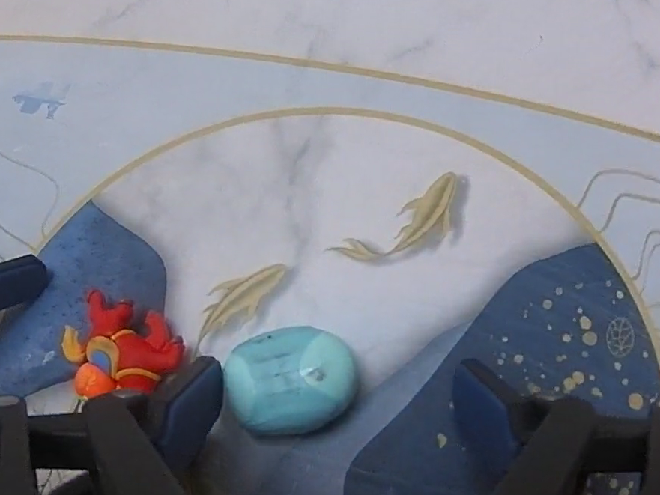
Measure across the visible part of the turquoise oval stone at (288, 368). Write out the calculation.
Real size ≈ 3.1 cm
Edge pixels: (280, 329), (301, 433)
Apparent size = √((301 − 280)² + (433 − 329)²) = 106 px
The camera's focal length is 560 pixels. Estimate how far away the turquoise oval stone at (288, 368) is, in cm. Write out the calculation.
Distance = focal length × real size ÷ apparent size = 560 × 3.1 ÷ 106 = 16.4 cm
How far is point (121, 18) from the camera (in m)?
0.26
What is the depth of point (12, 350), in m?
0.19
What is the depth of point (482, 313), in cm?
17.8
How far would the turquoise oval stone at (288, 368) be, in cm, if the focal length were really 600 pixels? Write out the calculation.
Distance = focal length × real size ÷ apparent size = 600 × 3.1 ÷ 106 = 17.5 cm
